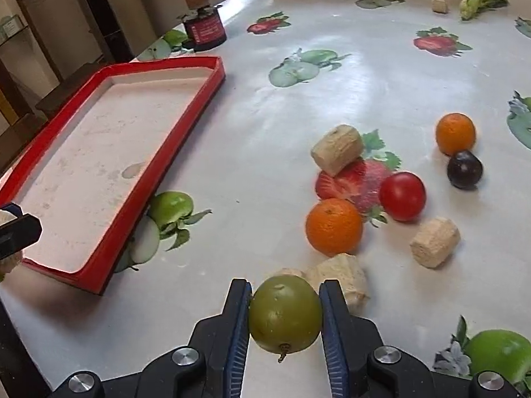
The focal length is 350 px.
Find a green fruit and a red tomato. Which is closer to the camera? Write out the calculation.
Green fruit: pixel (284, 309), depth ~ 10.6 cm
Red tomato: pixel (403, 195), depth ~ 21.3 cm
Compare the depths: 10.6 < 21.3
Closer to the camera: green fruit
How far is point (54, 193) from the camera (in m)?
0.326
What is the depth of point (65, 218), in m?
0.297
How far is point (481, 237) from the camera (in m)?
0.205
